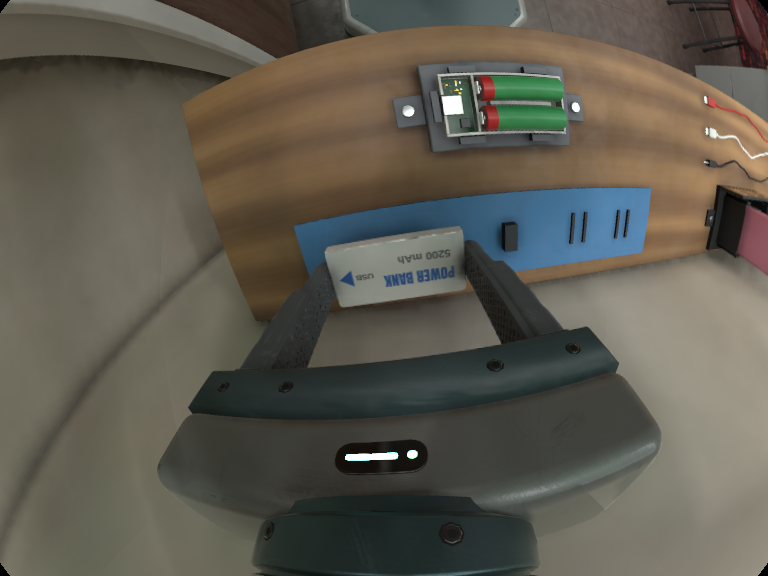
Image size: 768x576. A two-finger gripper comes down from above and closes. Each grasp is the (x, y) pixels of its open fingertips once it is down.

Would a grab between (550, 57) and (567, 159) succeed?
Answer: No

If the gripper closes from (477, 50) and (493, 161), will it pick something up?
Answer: Yes

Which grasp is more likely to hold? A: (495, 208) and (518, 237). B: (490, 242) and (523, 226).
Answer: B

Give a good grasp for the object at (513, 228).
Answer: [[488, 237], [525, 232]]

